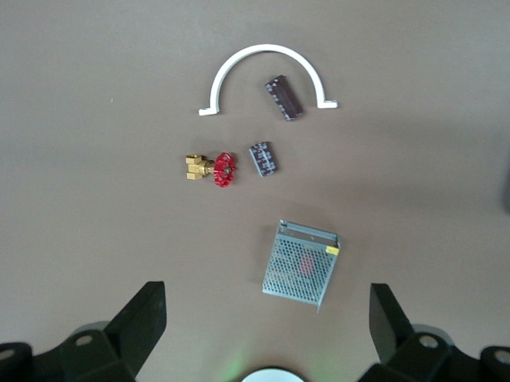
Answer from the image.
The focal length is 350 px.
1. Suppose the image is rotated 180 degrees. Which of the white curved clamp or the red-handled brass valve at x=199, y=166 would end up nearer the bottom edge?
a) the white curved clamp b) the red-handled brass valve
a) the white curved clamp
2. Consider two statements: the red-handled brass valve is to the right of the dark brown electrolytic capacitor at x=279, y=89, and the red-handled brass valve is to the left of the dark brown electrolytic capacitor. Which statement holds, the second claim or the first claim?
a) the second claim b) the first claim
a) the second claim
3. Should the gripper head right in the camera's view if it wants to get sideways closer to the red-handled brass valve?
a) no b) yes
a) no
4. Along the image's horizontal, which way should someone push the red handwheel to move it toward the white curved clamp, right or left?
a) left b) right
b) right
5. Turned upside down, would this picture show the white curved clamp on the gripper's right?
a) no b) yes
a) no
